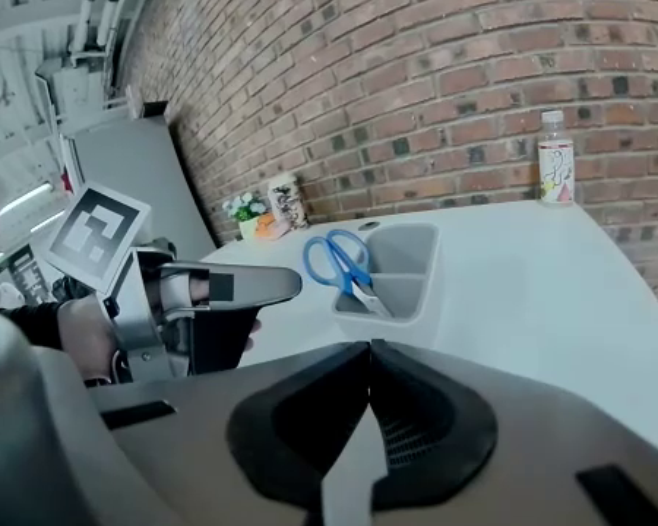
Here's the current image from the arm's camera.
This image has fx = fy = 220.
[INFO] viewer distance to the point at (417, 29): 29cm
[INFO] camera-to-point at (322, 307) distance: 33cm
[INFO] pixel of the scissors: (337, 260)
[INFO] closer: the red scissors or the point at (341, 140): no red scissors in this image
